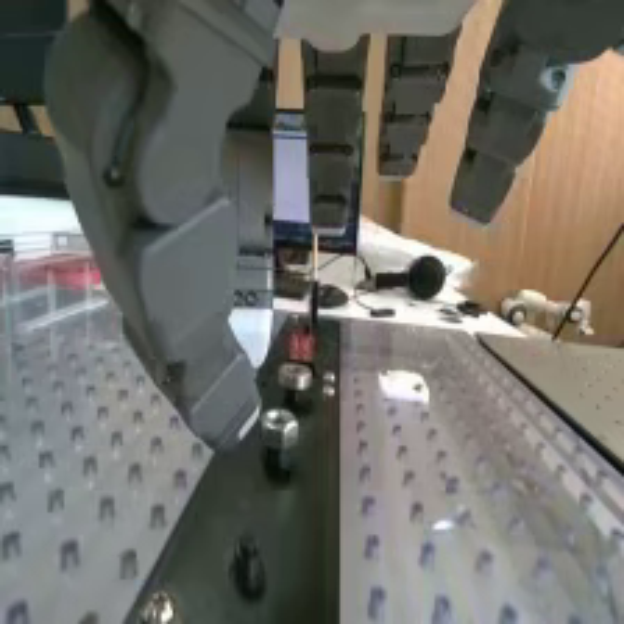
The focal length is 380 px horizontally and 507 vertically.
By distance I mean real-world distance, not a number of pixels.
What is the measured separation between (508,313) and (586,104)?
1204 millimetres

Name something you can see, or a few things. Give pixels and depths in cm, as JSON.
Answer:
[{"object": "silvery nut", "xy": [282, 430], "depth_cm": 20.7}]

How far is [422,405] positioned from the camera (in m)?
0.319

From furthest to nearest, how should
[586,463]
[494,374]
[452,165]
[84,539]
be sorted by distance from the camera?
1. [452,165]
2. [494,374]
3. [586,463]
4. [84,539]

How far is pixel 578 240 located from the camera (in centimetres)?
267.3

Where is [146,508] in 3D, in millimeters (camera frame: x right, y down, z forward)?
(-83, 73, 185)

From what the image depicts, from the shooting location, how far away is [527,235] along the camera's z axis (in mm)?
2637

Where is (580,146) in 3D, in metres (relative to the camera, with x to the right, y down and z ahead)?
(1.813, -0.849, 2.591)

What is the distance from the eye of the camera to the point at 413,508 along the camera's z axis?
0.666 feet

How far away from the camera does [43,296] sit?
391mm

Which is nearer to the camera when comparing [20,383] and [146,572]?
[146,572]

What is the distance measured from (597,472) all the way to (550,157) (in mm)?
2865

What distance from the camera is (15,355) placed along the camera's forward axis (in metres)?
0.341

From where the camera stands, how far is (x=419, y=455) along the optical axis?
0.818 ft

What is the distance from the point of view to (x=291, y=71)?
2.660 m

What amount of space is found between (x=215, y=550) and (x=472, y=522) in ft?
0.423

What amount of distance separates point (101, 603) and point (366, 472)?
0.461ft

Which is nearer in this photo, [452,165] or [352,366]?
[352,366]
